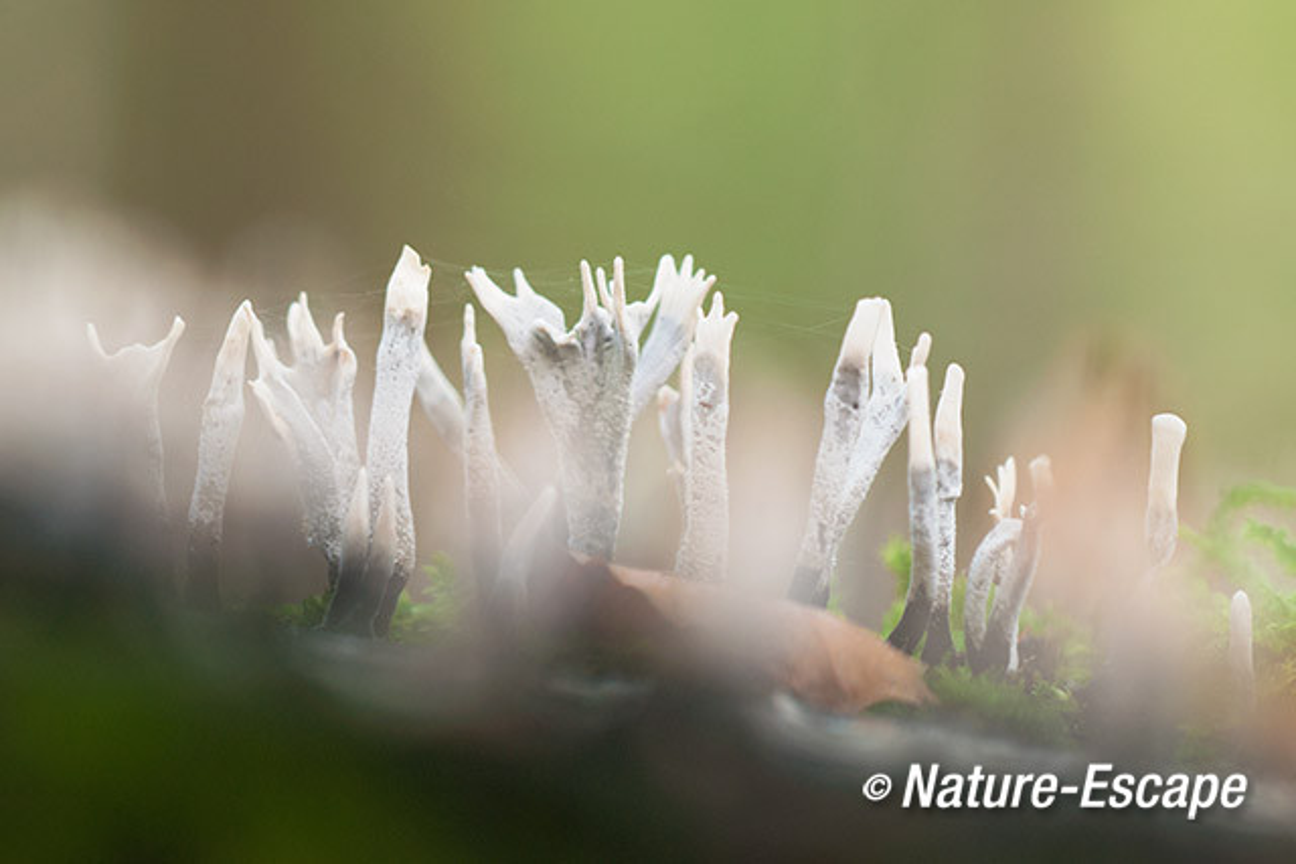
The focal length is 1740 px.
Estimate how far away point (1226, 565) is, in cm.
22.3
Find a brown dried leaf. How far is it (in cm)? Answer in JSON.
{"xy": [748, 636], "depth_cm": 17.0}
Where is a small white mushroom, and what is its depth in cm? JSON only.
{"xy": [397, 413], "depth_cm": 19.6}
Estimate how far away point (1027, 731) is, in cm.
17.6
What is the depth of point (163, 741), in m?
0.16
